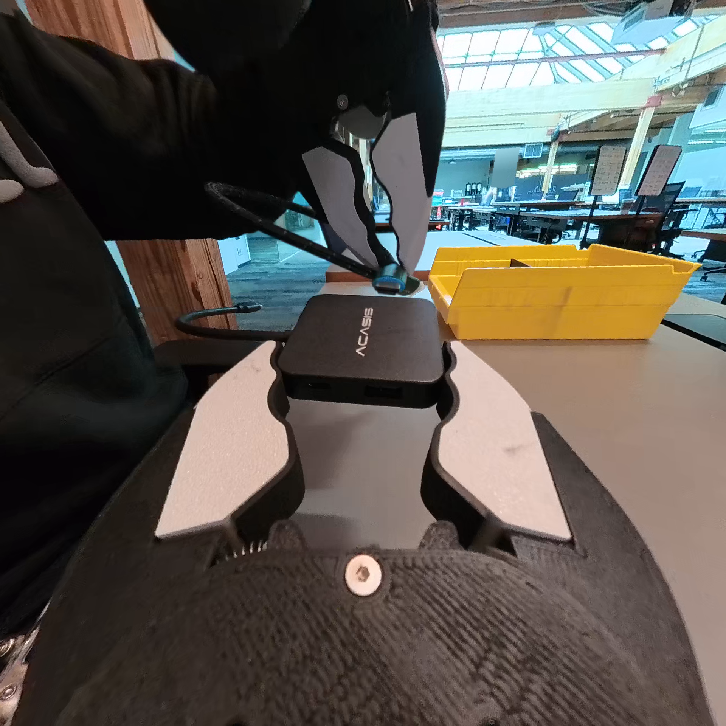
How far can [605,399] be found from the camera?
299mm

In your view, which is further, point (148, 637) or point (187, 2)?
point (187, 2)

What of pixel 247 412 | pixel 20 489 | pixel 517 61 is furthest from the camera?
pixel 517 61

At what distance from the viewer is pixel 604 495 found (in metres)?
0.066

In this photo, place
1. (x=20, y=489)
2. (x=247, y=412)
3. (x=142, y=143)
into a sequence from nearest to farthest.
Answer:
(x=247, y=412) < (x=20, y=489) < (x=142, y=143)

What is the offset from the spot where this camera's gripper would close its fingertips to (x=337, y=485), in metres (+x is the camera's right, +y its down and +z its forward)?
(-0.019, 0.095, 0.072)

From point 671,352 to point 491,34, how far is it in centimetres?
687.5

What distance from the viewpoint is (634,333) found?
1.363 feet

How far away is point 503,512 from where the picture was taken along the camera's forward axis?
63 millimetres

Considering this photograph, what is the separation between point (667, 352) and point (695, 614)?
14.11 inches

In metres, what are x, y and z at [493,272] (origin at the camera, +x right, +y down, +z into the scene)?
(0.157, -0.109, 0.368)

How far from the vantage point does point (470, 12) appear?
382.8 cm

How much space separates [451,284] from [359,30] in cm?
48.2

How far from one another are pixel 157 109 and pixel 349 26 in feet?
0.866

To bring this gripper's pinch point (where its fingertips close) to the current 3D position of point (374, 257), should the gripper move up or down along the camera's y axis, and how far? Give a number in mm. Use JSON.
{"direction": "up", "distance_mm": 62}

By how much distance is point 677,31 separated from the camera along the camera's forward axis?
4487mm

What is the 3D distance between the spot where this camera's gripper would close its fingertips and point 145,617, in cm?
11.3

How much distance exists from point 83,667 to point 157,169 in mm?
386

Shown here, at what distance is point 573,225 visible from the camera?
298.2cm

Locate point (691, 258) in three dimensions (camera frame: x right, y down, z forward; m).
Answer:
(4.708, -1.492, 4.362)

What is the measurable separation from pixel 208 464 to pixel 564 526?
0.257ft

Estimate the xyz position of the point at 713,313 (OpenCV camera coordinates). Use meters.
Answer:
(0.584, -0.083, 0.508)

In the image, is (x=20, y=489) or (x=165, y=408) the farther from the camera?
(x=165, y=408)

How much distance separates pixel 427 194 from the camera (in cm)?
17.1

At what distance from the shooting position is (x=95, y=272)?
0.287m

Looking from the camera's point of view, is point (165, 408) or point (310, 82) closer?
point (310, 82)

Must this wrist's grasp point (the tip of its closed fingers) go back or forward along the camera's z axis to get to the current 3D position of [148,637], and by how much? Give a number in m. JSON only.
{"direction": "back", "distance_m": 0.101}
